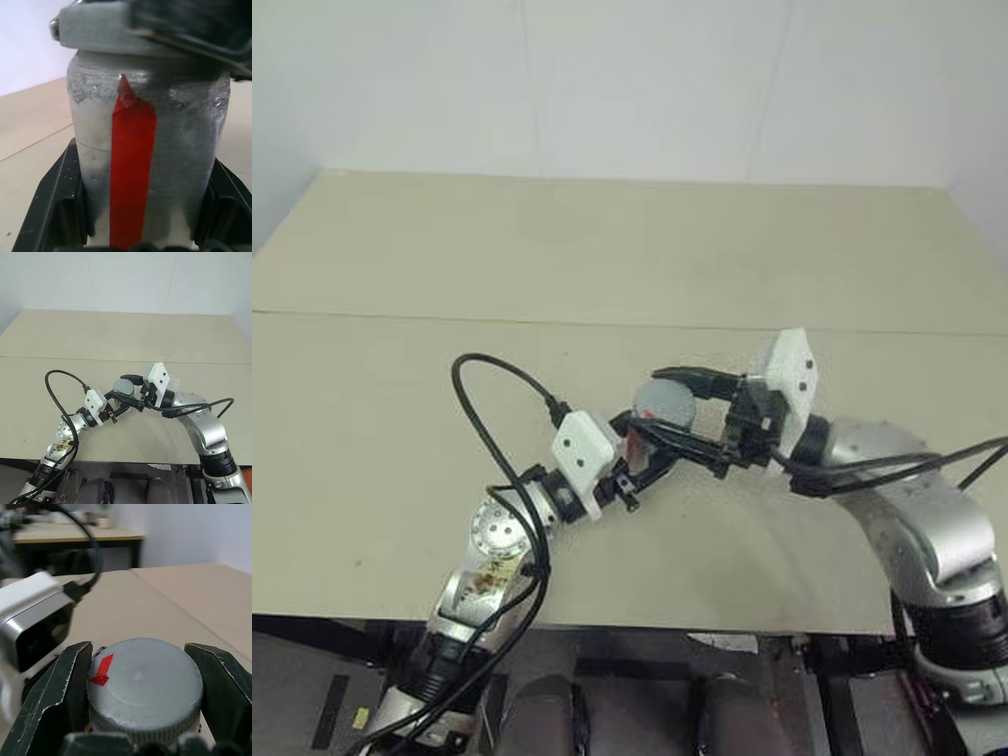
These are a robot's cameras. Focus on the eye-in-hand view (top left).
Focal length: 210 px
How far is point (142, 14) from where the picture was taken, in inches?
1.9in.

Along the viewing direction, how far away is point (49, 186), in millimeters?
61mm.

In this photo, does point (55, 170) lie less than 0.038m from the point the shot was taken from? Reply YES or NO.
NO.

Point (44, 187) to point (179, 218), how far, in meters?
0.041m.

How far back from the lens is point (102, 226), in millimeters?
64mm.

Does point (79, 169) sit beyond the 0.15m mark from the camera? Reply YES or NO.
NO.

